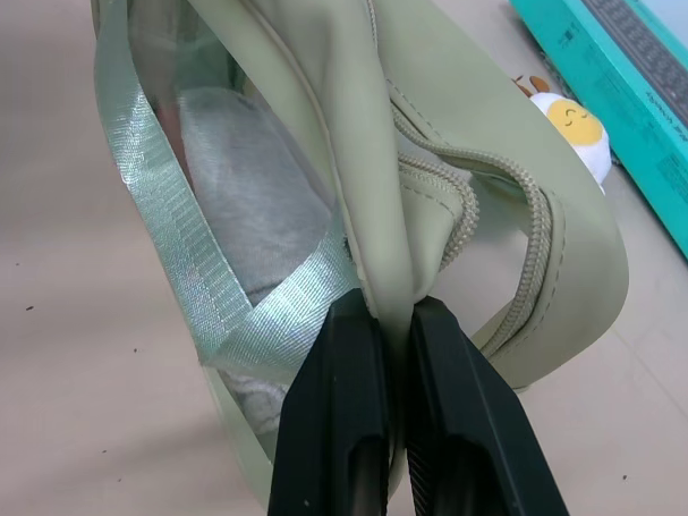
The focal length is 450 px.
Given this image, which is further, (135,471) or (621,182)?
(621,182)

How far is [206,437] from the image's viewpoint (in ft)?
0.664

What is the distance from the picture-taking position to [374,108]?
8.2 cm

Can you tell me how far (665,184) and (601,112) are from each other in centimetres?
9.3

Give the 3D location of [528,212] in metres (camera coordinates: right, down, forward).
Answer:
(0.036, -0.009, 0.088)

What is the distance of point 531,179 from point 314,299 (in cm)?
5.3

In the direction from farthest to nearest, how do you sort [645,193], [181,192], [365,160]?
[645,193]
[181,192]
[365,160]

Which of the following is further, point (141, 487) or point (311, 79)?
point (141, 487)

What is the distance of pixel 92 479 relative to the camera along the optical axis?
182mm

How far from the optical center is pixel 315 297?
10.5 cm

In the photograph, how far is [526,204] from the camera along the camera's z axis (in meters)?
0.090

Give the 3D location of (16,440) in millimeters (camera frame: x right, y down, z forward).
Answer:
(-135, 75, 181)

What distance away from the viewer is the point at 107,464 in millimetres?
186

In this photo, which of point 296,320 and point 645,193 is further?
point 645,193

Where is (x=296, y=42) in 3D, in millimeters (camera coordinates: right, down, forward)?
(-11, -48, 99)

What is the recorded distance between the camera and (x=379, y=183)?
0.080 m

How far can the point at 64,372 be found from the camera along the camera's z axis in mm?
198

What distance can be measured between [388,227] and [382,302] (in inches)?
0.51

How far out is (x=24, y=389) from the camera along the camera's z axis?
191 millimetres

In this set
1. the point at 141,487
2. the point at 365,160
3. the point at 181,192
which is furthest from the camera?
the point at 141,487

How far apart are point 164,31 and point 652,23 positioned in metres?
0.565

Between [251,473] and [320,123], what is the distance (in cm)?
16.4

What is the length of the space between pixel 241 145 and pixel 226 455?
0.136 m
